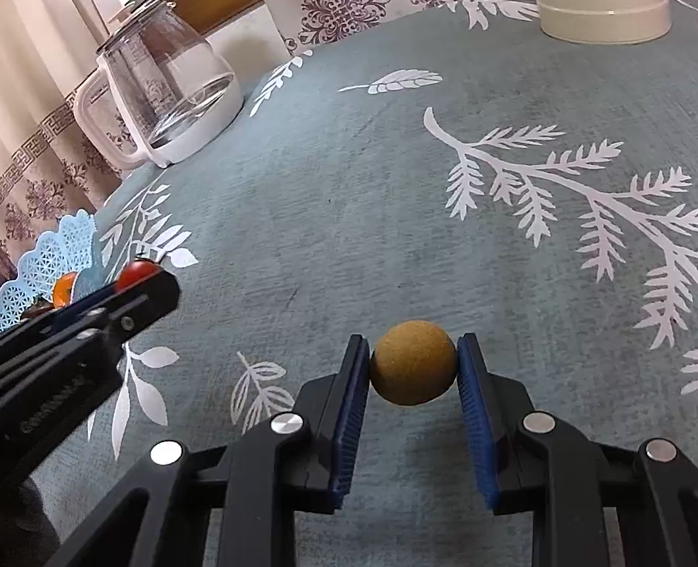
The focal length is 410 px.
[request] Estimate the distance between the camera and point x=247, y=208. (Unit: cm)
[reply] 28.7 cm
[request] Is point x=129, y=125 nearer the camera than point x=609, y=171, or is it the reverse?
[reply] Point x=609, y=171
[request] Relative to point x=127, y=303, how far back does point x=232, y=90 sit in cm?
[reply] 31.1 cm
[request] How far apart, point to point, are point x=127, y=303 and point x=609, y=171 in cm?
[reply] 22.2 cm
[request] Out of point x=376, y=403 and point x=171, y=314, which is closer in?
[reply] Point x=376, y=403
[request] need distance point x=129, y=125 to point x=232, y=90
(Unit: cm)
[reply] 14.1 cm
